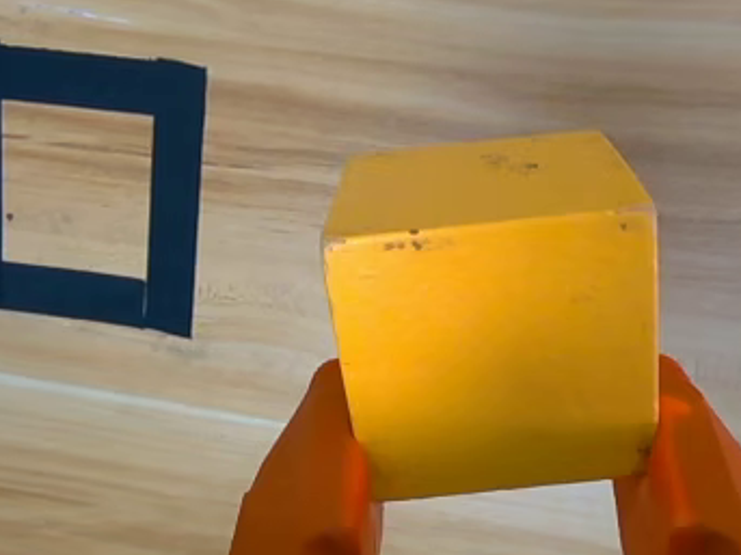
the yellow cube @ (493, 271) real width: 4.4 centimetres
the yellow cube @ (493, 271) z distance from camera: 11.3 centimetres
